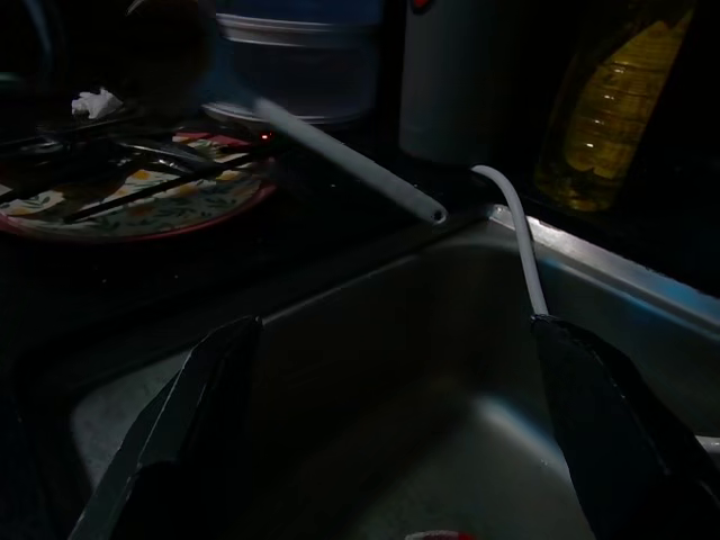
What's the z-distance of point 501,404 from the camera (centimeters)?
approximately 46.4 cm
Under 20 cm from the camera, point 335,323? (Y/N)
N
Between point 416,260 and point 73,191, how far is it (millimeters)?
approximately 269 mm
